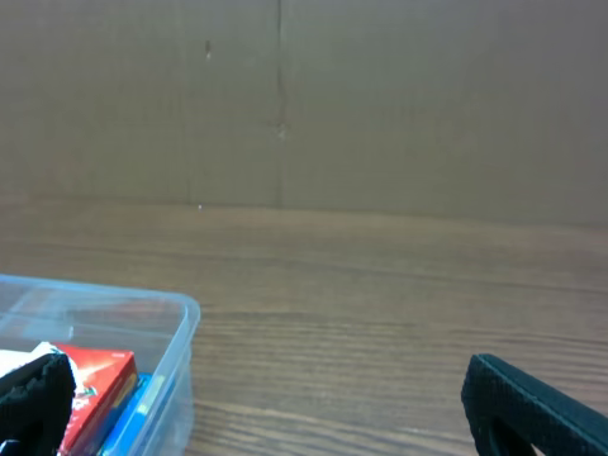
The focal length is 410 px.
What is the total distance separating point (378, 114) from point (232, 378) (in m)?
0.40

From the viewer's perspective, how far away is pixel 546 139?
1.876ft

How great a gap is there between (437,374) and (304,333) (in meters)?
0.12

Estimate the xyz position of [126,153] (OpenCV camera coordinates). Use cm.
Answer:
(-28.6, -11.9, 63.4)

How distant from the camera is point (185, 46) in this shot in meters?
0.56

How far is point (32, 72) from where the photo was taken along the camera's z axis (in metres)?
0.59

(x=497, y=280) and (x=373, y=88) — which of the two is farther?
(x=373, y=88)

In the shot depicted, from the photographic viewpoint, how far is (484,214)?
2.054ft

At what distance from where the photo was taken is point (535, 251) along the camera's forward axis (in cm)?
54.2

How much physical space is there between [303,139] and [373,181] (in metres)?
0.12

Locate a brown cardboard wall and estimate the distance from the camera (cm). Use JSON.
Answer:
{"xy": [279, 103], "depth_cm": 58.1}

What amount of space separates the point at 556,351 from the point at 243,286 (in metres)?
0.30

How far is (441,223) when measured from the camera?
23.95 inches

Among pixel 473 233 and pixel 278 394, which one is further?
pixel 473 233

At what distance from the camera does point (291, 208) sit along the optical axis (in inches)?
25.57

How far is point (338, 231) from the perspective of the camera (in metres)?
0.58

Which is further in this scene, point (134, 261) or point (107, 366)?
point (134, 261)

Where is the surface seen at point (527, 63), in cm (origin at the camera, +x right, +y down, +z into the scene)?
(27.4, -20.3, 53.4)
